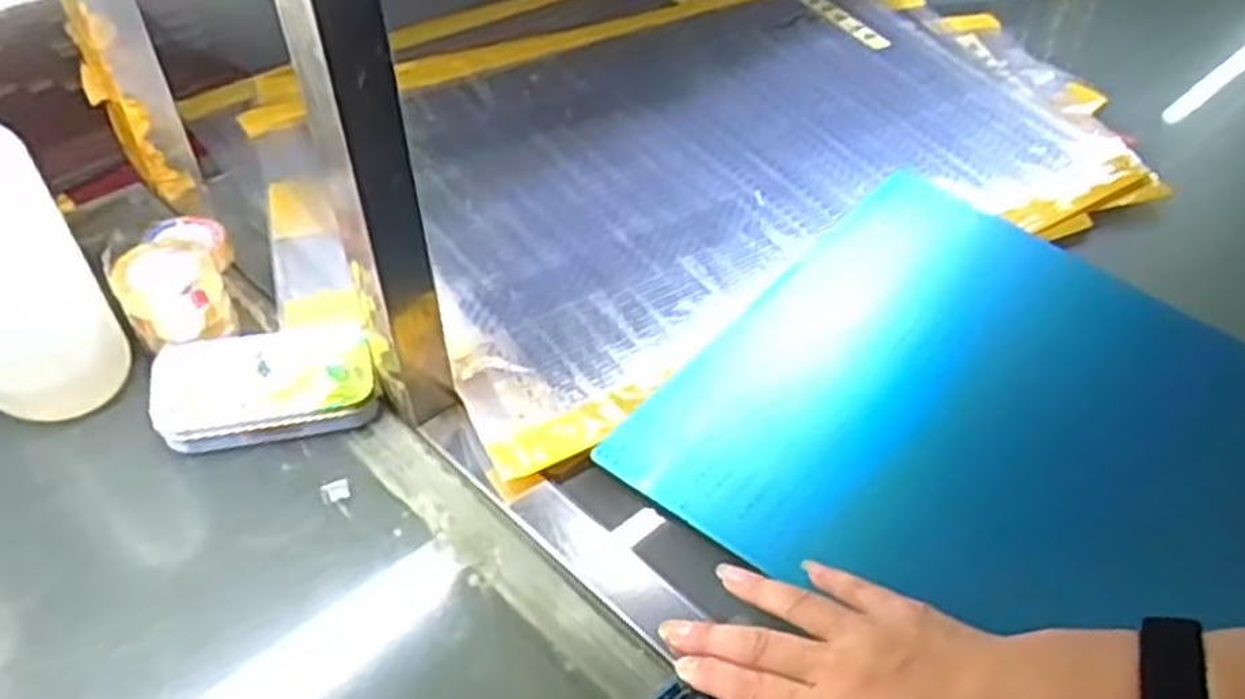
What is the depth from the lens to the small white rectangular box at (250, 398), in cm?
53.7
